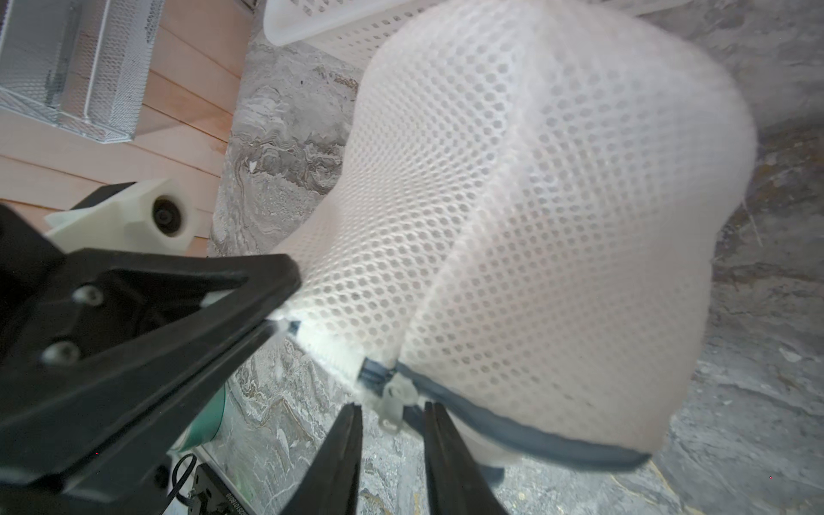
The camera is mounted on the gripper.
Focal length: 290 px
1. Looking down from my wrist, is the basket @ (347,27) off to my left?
yes
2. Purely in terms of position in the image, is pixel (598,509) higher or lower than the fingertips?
lower
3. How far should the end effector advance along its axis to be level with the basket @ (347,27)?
20.0 cm
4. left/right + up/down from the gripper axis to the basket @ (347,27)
left: 3.8 cm, then up: 13.3 cm
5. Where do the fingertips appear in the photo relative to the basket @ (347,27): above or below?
below
